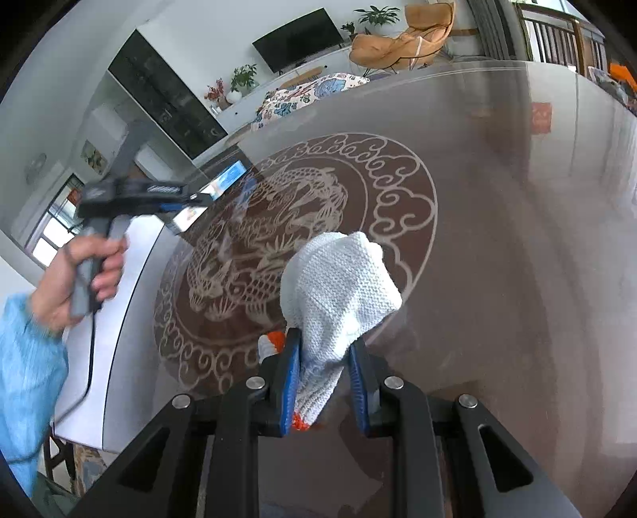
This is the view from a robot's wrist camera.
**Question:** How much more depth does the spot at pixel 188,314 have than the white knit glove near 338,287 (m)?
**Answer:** 0.110 meters

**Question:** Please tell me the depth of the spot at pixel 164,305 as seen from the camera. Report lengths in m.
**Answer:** 0.270 meters

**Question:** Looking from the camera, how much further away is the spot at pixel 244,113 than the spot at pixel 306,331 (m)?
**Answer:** 2.283 meters

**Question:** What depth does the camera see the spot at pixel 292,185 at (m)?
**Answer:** 0.257 meters

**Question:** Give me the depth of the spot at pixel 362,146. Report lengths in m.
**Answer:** 0.240 meters

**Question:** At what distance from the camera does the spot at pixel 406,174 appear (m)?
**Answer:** 0.186 meters

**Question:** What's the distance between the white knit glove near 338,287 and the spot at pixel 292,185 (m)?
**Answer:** 0.177 meters

